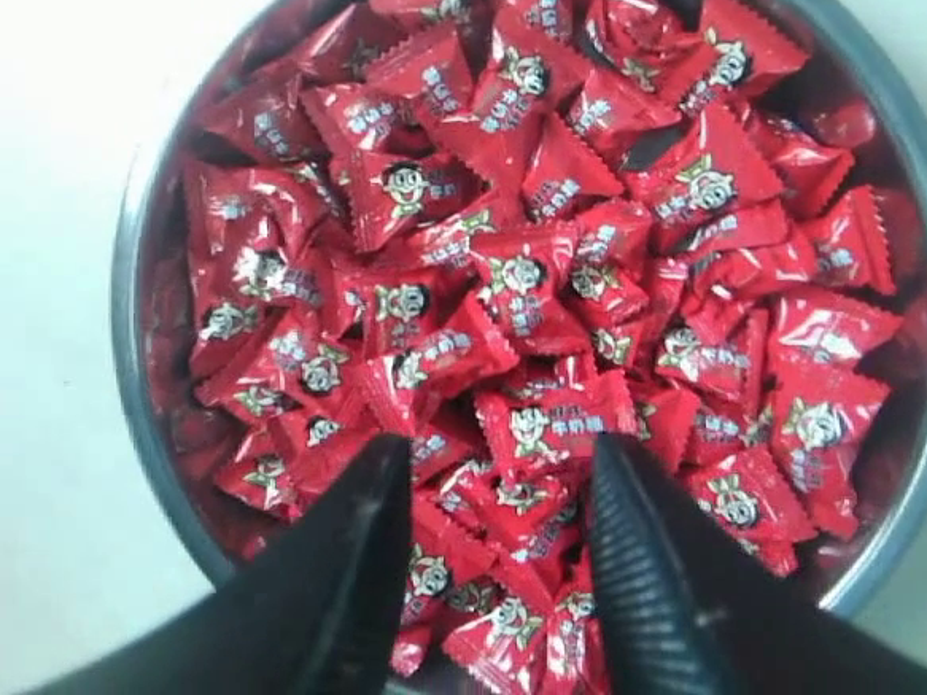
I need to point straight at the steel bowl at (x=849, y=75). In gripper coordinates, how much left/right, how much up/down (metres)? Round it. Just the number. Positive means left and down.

[-0.08, -0.05]

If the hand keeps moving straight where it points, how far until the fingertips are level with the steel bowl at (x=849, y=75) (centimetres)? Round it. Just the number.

9

